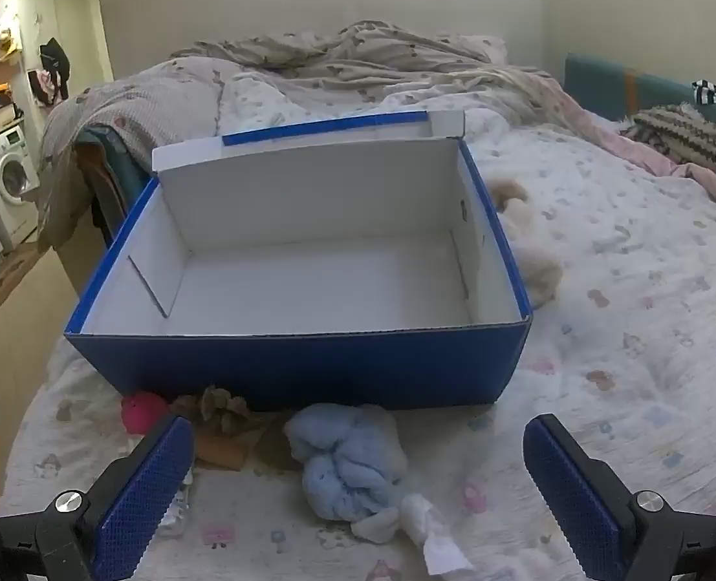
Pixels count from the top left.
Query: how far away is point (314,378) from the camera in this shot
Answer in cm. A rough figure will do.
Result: Roughly 27 cm.
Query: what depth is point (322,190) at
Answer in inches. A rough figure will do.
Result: Roughly 16 in.
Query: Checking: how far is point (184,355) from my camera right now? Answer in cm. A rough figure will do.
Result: Roughly 25 cm.
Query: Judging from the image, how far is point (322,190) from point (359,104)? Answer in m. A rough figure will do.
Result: Roughly 1.07 m.
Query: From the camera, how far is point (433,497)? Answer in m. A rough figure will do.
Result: Roughly 0.24 m.
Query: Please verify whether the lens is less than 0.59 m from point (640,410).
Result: Yes.
